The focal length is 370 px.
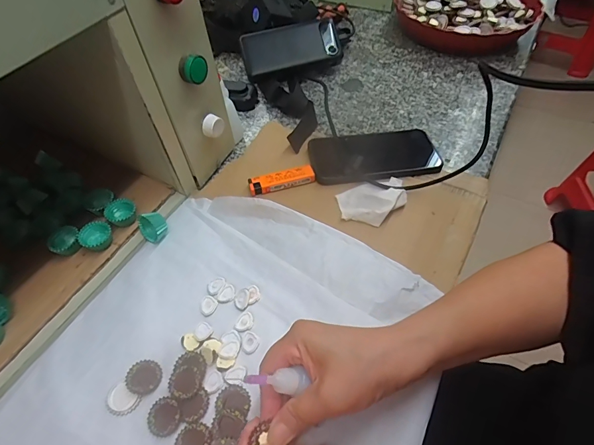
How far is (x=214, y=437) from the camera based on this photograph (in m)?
0.291

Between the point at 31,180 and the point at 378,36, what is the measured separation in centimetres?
60.8

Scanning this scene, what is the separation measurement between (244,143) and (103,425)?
0.367 m

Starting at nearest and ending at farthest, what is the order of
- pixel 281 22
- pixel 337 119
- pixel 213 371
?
pixel 213 371, pixel 337 119, pixel 281 22

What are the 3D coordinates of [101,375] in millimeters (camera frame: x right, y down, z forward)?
(-172, 134, 326)

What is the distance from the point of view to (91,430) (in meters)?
0.300

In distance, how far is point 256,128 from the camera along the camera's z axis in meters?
0.543

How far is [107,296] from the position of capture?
0.375 metres

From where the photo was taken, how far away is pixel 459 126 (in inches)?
20.71

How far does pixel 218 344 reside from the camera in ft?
1.106

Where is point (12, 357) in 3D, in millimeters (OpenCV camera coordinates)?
(-258, 122, 336)

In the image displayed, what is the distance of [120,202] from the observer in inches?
16.53

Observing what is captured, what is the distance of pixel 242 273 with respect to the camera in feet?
1.244

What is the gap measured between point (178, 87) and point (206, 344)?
253 mm

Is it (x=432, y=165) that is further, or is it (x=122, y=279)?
(x=432, y=165)

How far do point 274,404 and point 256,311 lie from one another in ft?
0.336

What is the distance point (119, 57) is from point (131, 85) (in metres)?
0.025

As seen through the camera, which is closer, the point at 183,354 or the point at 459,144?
the point at 183,354

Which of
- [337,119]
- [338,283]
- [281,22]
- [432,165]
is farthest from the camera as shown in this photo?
[281,22]

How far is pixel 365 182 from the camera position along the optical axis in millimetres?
446

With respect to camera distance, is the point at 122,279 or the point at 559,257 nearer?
the point at 559,257

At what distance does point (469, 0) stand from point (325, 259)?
56.1 cm

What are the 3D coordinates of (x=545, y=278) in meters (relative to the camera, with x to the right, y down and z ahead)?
(0.194, 0.044, 0.289)
